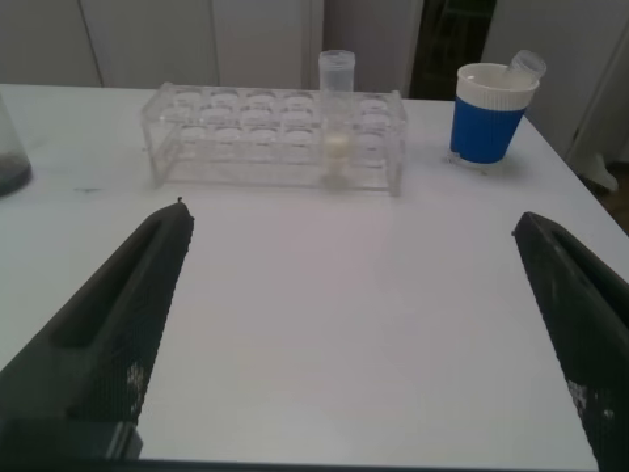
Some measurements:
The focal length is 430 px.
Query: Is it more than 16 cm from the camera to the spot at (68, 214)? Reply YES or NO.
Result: YES
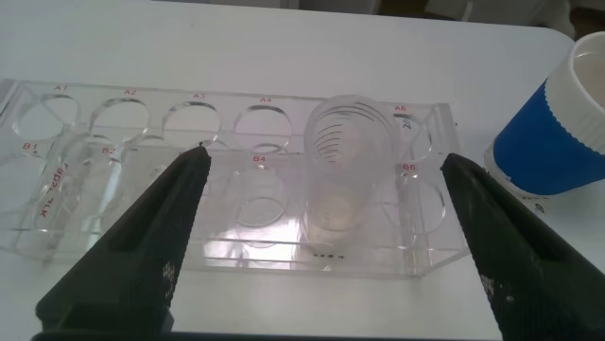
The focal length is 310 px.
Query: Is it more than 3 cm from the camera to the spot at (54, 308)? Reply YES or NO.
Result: YES
